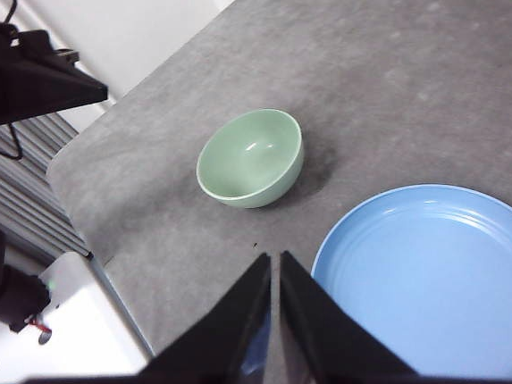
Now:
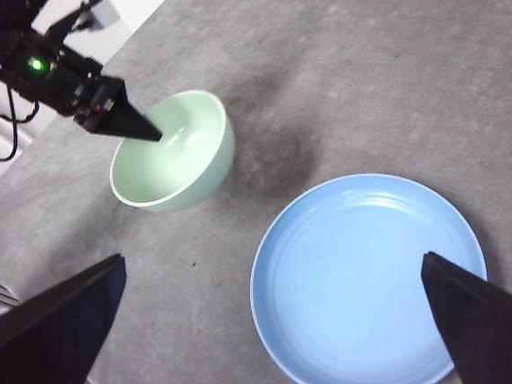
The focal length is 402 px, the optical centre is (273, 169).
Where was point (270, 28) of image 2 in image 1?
[363, 19]
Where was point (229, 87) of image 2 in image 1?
[312, 74]
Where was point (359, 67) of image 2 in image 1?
[455, 72]
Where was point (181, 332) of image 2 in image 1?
hidden
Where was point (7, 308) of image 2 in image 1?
[77, 252]
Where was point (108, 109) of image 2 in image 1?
moved
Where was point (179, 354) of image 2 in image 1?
hidden
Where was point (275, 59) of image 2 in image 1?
[364, 52]
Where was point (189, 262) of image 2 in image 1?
[251, 241]
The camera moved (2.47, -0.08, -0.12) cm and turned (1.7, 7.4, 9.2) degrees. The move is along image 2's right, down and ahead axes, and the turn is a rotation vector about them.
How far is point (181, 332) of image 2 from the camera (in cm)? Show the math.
Same point in image 1: hidden, so can't triangulate
Depth by eye: about 40.0 cm
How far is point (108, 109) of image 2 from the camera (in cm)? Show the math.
Same point in image 1: it moved, so can't triangulate
Depth by eye: about 39.0 cm
